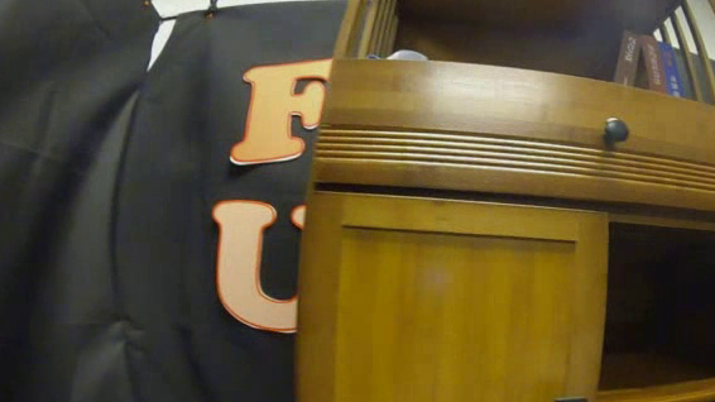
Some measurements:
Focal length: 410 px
The camera sees the spot at pixel (120, 196) at a depth of 886 mm.
The depth of the spot at pixel (110, 264) is 822 mm.
Looking at the spot at pixel (668, 3) and the spot at pixel (150, 142), the camera sits closer to the spot at pixel (668, 3).
